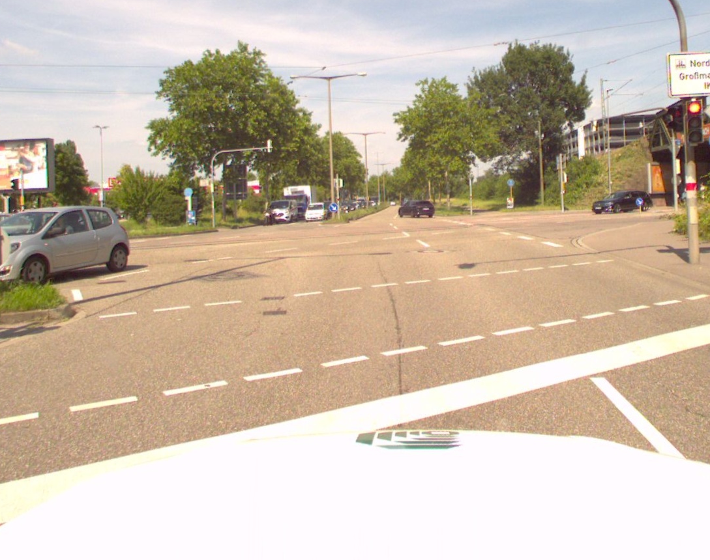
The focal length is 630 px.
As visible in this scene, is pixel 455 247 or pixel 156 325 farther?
pixel 455 247

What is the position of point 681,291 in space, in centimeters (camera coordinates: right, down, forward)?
(480, 17, 906)

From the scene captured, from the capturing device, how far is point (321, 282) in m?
11.1

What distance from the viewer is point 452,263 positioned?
13.5 m

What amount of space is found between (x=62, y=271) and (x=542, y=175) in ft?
168

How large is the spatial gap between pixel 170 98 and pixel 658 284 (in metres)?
43.0

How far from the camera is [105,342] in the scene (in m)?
7.15

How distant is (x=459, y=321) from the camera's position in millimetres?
7580

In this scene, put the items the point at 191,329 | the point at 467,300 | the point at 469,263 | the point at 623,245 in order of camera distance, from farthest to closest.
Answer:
the point at 623,245 → the point at 469,263 → the point at 467,300 → the point at 191,329

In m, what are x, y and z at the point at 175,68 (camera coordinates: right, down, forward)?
(-13.22, -15.44, 45.98)

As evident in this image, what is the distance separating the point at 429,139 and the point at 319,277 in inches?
1842

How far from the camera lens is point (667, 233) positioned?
1912 centimetres

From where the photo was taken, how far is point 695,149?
56.9 metres

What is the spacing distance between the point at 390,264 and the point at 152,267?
5.52 meters

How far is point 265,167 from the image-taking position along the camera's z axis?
221ft

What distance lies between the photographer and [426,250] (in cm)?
1712

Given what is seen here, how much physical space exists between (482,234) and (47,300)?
676 inches

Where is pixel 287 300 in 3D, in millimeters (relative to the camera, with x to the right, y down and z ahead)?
(-984, 268, 9594)

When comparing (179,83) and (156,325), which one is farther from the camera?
(179,83)

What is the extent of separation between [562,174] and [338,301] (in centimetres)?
5448

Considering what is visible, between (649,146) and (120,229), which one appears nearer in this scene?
(120,229)

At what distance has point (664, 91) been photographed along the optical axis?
11431 mm

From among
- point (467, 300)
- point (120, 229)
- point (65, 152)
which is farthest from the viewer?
point (65, 152)
